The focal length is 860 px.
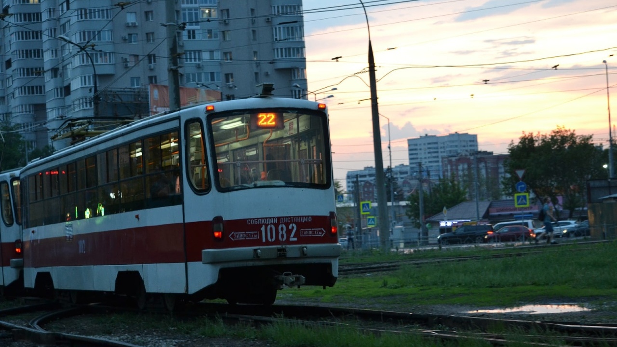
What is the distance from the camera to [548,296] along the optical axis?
14211mm

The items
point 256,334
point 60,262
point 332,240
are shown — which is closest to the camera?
point 256,334

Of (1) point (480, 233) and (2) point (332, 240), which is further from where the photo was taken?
(1) point (480, 233)

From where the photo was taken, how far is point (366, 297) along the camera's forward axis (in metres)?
16.6

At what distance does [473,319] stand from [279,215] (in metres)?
3.67

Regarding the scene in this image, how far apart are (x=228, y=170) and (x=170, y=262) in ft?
5.80

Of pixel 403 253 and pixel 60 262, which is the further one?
pixel 403 253

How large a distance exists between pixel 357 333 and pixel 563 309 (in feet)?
14.6

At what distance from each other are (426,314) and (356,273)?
538 inches

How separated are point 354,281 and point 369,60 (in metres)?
12.7

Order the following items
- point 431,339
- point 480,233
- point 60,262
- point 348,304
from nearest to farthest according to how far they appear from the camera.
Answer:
point 431,339, point 348,304, point 60,262, point 480,233

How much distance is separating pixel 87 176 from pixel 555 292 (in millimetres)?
8823

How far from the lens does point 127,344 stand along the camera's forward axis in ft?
31.2

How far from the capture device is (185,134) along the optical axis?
41.5ft

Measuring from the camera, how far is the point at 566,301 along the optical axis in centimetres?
1338

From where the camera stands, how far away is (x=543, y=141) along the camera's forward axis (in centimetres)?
7644

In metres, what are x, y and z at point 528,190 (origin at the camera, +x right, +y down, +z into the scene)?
(19.81, 1.50, 77.38)

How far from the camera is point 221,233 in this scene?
1214 cm

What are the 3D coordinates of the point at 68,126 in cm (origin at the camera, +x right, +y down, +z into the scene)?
(-552, -109, 1972)

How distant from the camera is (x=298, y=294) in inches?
731

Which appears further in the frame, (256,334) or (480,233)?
(480,233)

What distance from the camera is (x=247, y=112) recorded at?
1274 centimetres

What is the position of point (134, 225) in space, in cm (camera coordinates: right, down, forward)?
(-289, 87, 1421)
